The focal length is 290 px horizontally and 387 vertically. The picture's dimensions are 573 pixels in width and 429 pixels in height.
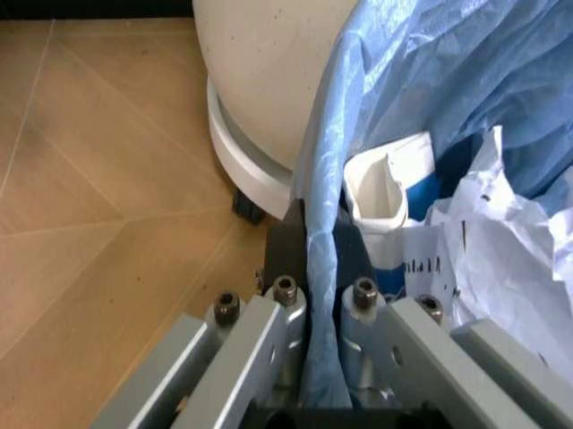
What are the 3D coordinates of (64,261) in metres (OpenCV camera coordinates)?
(-0.336, 0.051, 0.441)

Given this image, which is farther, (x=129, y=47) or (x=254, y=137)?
(x=129, y=47)

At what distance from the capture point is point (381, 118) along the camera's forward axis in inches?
6.66

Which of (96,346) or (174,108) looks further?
(174,108)

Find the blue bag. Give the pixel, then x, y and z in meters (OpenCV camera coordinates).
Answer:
[320, 296], at (0.012, 0.019, 0.093)

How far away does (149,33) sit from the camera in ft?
2.218

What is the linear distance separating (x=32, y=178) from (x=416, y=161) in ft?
1.969

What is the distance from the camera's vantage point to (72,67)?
603 millimetres

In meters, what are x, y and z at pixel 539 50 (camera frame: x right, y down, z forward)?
(0.142, -0.069, 0.159)

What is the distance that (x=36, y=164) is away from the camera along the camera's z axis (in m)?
0.503

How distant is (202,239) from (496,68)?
1.353ft

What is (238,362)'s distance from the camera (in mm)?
68

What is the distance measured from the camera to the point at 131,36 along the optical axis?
2.177 ft

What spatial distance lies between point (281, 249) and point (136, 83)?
0.626m

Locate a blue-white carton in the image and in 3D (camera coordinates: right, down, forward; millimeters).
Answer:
(393, 210), at (60, -3, 158)

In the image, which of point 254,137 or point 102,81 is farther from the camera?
point 102,81

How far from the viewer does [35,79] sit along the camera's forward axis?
57.7 centimetres

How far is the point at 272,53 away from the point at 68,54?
59.3 cm

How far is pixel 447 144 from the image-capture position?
0.619 ft
